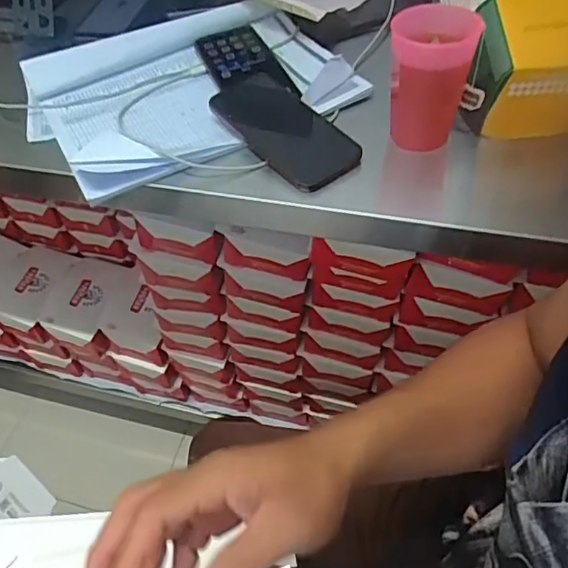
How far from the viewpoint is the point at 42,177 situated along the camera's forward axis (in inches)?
22.33

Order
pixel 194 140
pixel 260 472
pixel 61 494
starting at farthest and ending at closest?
1. pixel 61 494
2. pixel 194 140
3. pixel 260 472

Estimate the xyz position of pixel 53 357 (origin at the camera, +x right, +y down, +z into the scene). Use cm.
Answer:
(-47.3, 15.0, 110.4)

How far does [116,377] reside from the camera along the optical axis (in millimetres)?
1090

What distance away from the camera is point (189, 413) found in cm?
110.5

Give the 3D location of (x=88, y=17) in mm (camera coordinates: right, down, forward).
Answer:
(-264, -359, 732)

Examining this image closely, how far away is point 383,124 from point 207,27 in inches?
10.22

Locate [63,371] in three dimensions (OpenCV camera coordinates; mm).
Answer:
(-469, 186, 1140)

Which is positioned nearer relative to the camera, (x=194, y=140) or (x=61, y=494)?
(x=194, y=140)

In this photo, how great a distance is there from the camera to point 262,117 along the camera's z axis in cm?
57.5

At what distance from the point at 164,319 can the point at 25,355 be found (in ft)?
1.444

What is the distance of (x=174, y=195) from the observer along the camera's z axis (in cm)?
53.8

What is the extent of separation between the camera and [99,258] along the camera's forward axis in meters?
1.083

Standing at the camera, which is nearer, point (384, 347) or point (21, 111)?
point (21, 111)

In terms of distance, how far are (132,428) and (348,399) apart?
0.582 metres

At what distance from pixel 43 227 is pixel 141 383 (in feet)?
1.226

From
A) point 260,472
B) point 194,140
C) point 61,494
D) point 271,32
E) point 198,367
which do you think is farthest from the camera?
point 61,494

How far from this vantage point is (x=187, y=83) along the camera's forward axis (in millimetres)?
633

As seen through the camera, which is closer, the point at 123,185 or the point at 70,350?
the point at 123,185

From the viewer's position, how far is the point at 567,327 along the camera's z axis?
39.0cm

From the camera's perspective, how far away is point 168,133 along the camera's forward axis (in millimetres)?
577

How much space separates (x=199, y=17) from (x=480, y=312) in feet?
1.625

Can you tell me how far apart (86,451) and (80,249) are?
472mm
